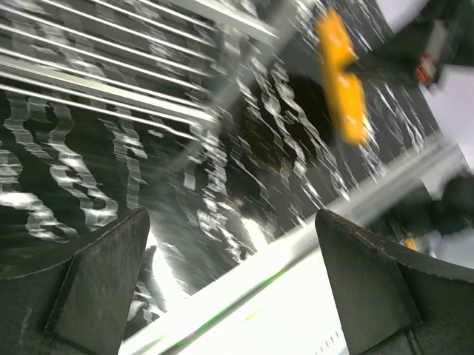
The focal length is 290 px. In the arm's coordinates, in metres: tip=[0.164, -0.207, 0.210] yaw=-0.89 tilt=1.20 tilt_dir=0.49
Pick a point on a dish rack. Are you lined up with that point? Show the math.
Dish rack: at (161, 61)
Going straight down, the gripper lands at: (154, 242)
Gap right in the image ≈ -0.014 m, after correcting for the viewing angle (in raw pixels, the point is right of the landing spot)
Gap up in the image ≈ 0.235 m
Image right, in the arm's axes = (cos(yaw), sin(yaw)) = (cos(-0.89), sin(-0.89)) = (0.629, -0.777)
Image up, in the arm's axes = (-sin(yaw), cos(yaw)) = (0.777, 0.629)
Move = gap right * image right + gap up * image up = -0.014 * (0.629, -0.777) + 0.235 * (0.777, 0.629) = (0.174, 0.159) m
Goal = tip + move = (0.164, -0.207) + (0.174, 0.159) = (0.338, -0.048) m
Distance to move = sqrt(0.174^2 + 0.159^2) = 0.236 m
Lined up (within 0.02 m)? 0.236 >= 0.02, so no
